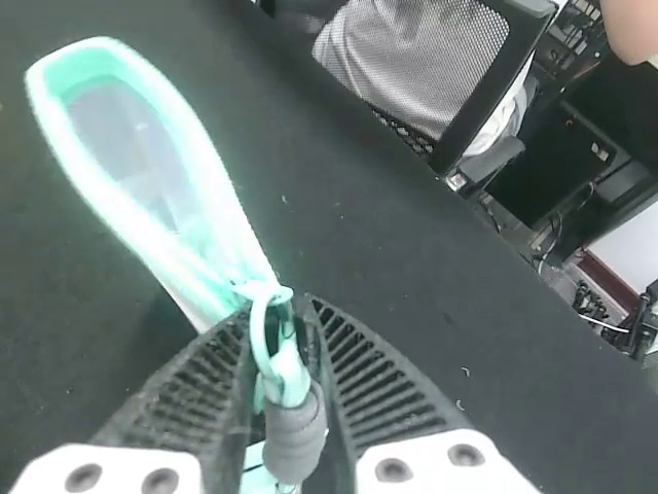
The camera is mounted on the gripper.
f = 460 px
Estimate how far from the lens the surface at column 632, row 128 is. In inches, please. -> 45.0
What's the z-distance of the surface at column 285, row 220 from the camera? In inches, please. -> 15.7
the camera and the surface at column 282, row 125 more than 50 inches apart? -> No
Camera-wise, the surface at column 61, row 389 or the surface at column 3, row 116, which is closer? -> surface at column 61, row 389
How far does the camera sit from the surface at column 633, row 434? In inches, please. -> 16.0
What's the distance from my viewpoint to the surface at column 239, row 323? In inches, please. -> 4.7
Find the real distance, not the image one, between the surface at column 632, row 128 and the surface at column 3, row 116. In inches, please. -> 50.1
